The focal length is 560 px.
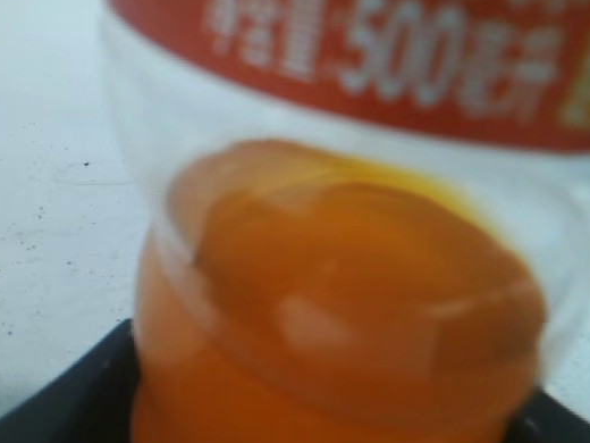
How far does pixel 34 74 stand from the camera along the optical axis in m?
0.284

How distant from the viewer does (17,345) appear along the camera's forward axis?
0.496ft

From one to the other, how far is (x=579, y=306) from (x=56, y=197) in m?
0.198

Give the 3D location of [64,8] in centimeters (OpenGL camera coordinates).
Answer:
(-15.4, 14.2, -36.9)

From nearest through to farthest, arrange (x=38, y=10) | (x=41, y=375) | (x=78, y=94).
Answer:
(x=41, y=375), (x=78, y=94), (x=38, y=10)

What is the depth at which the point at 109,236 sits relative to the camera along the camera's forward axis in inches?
7.53

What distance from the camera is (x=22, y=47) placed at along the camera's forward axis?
309 mm

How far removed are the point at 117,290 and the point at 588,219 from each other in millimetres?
211

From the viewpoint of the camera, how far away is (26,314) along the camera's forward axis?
0.525 ft

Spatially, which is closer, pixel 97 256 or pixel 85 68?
pixel 97 256

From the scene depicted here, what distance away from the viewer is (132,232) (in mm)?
195

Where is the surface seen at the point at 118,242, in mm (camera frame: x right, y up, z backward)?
(-60, -7, -190)

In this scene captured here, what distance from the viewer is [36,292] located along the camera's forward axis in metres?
0.167

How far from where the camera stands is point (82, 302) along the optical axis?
0.546 feet

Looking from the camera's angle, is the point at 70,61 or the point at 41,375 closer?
the point at 41,375

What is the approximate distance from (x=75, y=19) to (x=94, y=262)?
0.777 ft

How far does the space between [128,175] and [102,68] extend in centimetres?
10.4
